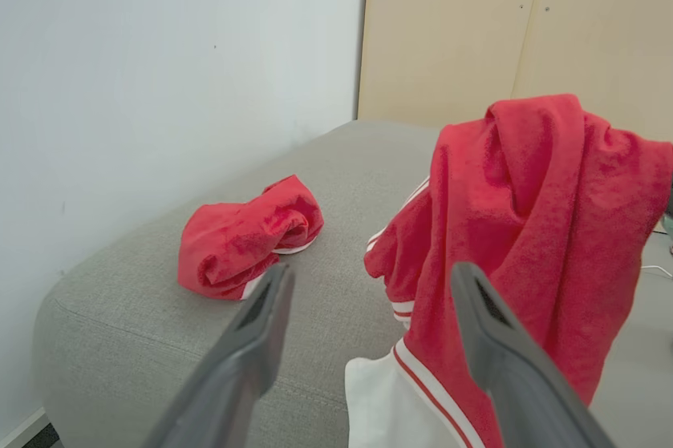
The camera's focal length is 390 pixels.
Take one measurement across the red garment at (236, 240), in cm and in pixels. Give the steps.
Physical size ≈ 15.9 cm
Endpoints: (182, 285), (303, 185)
Size in pixels = √((303 - 182)² + (285 - 185)²) = 157 px
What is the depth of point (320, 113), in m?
1.27
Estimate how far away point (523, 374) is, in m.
0.07
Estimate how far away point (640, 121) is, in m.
1.22
